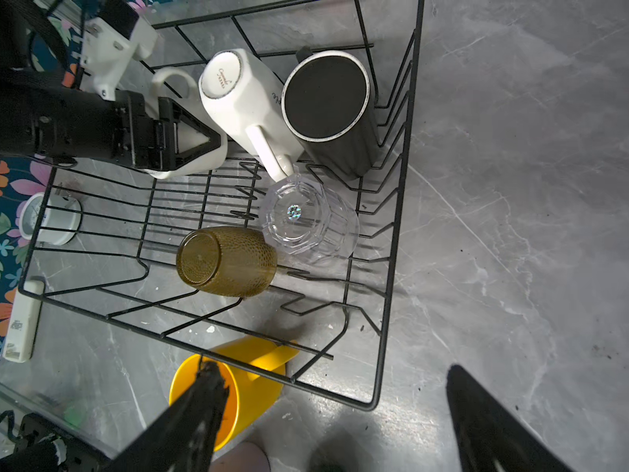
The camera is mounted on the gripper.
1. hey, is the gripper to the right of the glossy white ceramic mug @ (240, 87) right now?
Yes
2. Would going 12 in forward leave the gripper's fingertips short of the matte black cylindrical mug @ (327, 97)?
No
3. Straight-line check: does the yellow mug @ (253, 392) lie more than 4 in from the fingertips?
Yes
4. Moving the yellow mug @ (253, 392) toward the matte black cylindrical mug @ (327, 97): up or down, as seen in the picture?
Up
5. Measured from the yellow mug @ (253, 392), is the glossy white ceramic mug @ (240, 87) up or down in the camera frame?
Up
